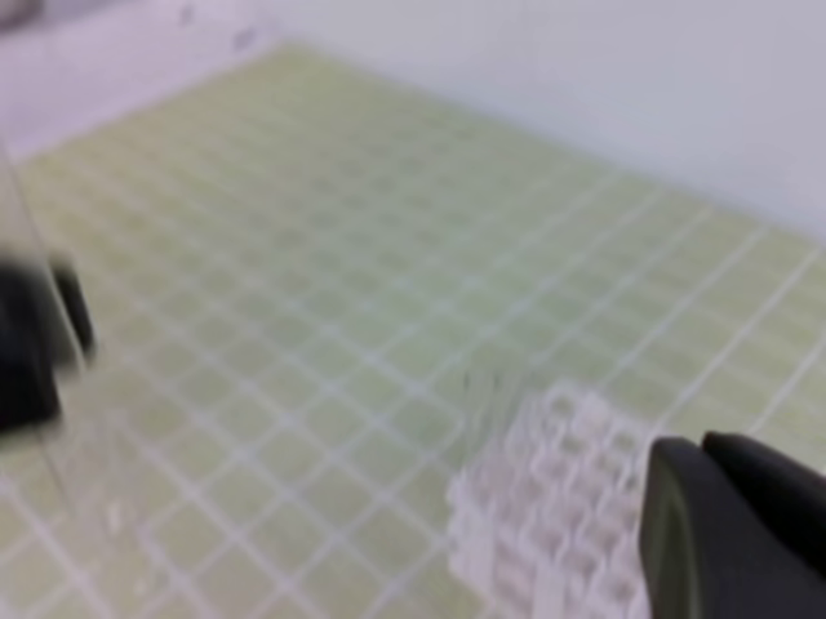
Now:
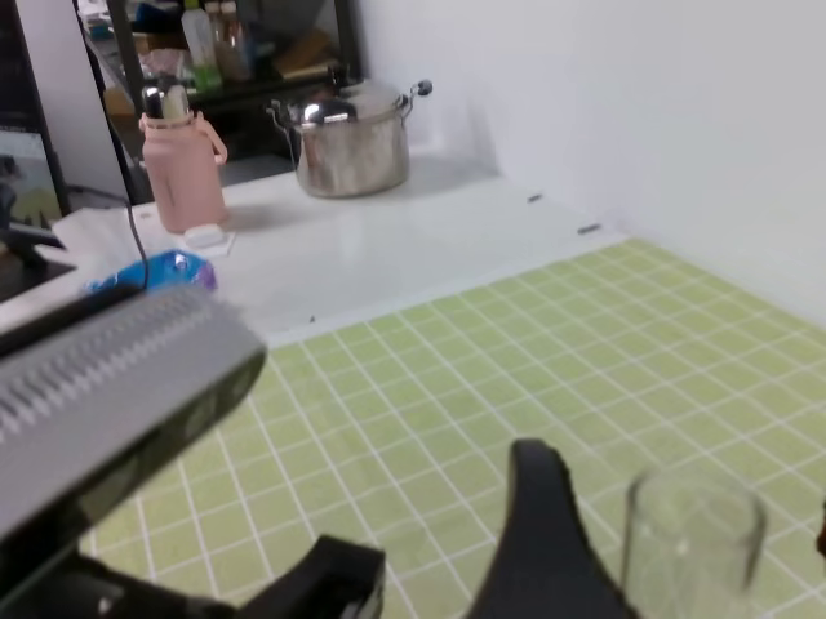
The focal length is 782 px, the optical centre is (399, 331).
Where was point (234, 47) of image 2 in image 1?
out of view
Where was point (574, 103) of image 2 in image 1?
out of view
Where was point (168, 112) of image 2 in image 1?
out of view
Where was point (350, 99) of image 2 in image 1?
out of view
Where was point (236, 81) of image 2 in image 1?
out of view
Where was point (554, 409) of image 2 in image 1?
[228, 216]
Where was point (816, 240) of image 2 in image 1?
[434, 29]
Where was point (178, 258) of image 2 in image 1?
out of view
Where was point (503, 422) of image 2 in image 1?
[180, 236]
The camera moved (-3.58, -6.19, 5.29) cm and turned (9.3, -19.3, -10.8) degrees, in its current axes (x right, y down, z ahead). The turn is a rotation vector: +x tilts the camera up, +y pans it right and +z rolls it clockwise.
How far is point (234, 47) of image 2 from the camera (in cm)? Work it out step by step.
In image 1: out of view, so can't triangulate
Depth ≈ 178.9 cm
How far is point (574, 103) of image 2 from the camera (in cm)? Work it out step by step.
In image 1: out of view, so can't triangulate
Depth ≈ 108.8 cm
